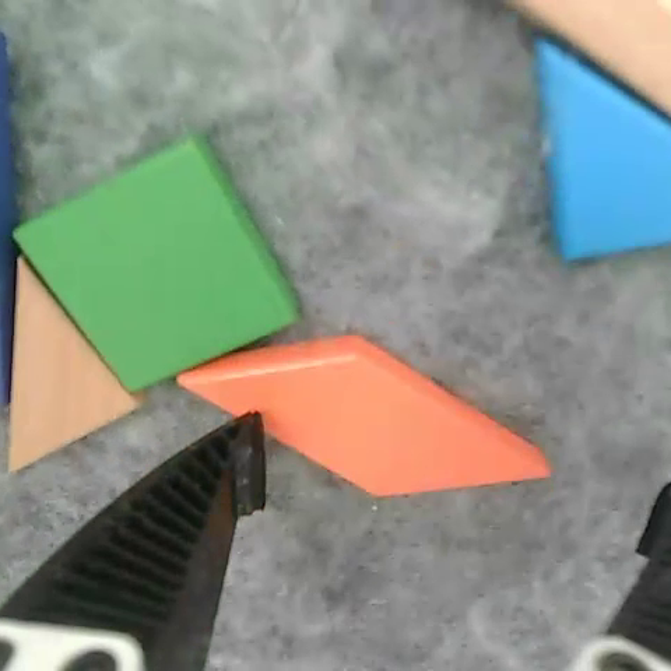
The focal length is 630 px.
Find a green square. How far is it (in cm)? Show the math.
Pixel: (153, 266)
Endpoints: (71, 318), (254, 223)
Size in pixels = √((254 − 71)² + (318 − 223)²) = 206 px
Real size ≈ 3.7 cm
Distance from the camera = focal length × real size ÷ size in pixels = 630 × 3.7 ÷ 206 = 11.3 cm
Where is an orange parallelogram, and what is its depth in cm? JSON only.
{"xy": [369, 411], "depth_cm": 12.4}
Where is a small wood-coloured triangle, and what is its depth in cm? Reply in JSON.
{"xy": [55, 369], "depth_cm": 11.9}
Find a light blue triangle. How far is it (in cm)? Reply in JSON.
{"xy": [626, 154], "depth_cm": 10.1}
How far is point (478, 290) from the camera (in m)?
0.121
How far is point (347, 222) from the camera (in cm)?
11.5
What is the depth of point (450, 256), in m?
0.118
